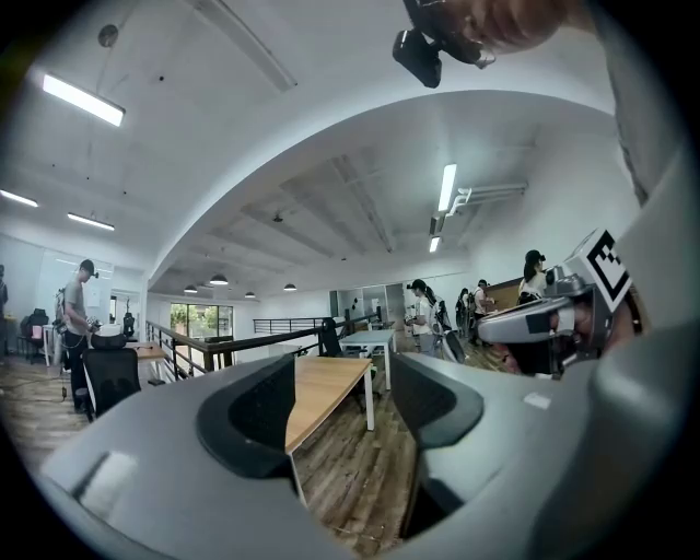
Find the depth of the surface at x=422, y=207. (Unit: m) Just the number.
3.71
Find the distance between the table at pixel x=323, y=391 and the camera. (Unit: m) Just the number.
0.88
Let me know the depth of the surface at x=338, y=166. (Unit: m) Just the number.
2.40
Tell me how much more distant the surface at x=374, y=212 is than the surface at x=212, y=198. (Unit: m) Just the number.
2.50
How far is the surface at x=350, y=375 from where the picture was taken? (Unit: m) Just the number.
1.10
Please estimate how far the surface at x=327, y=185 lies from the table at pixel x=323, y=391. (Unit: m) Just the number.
3.40
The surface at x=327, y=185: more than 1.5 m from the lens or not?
Yes
